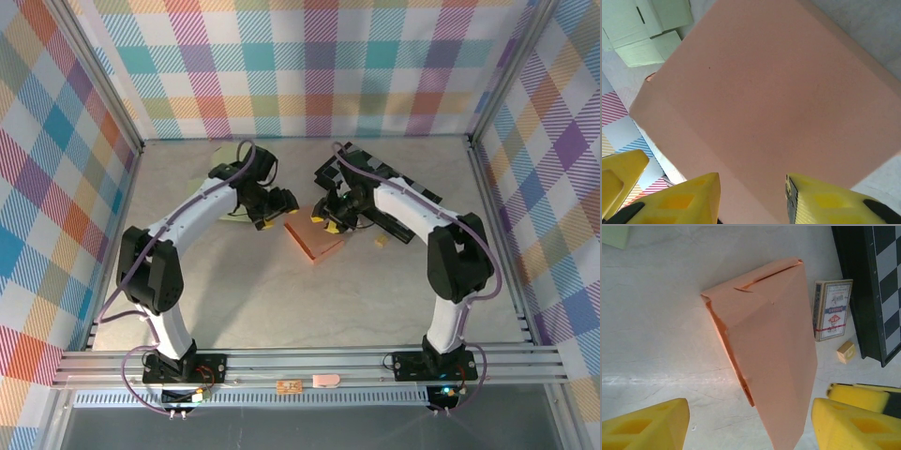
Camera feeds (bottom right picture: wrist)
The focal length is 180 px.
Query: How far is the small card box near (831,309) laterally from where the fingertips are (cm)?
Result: 12.1 centimetres to the right to line up with the small card box near (831,309).
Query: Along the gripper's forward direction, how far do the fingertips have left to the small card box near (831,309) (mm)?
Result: The small card box near (831,309) is 190 millimetres ahead.
